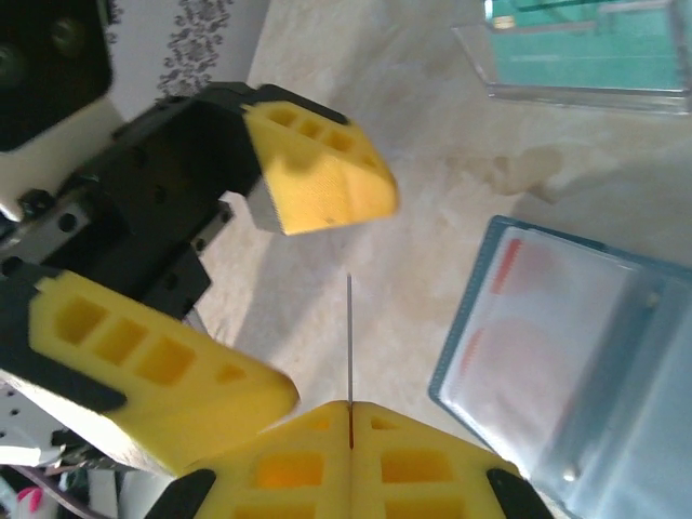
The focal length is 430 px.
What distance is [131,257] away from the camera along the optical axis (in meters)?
0.147

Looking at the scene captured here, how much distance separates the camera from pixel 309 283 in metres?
0.367

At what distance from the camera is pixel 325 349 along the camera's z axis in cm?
32.8

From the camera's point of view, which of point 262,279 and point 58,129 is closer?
point 58,129

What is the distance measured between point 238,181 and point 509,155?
0.458 feet

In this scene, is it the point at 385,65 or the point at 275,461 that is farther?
the point at 385,65

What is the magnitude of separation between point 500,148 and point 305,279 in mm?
202

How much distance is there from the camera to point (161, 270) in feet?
0.527

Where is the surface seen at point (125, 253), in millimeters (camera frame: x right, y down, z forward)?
(-75, -4, 145)

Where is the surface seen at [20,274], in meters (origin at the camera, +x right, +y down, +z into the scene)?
(-0.084, 0.003, 0.108)

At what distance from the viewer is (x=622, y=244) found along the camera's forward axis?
0.558 feet

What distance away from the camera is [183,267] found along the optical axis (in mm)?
167

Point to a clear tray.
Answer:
(562, 94)

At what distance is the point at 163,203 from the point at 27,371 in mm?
79

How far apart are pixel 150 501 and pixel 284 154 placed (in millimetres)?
665

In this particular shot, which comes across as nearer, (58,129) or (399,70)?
(58,129)

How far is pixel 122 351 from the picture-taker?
0.100m

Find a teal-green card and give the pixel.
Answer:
[573,43]

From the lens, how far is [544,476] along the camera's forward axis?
0.168 metres
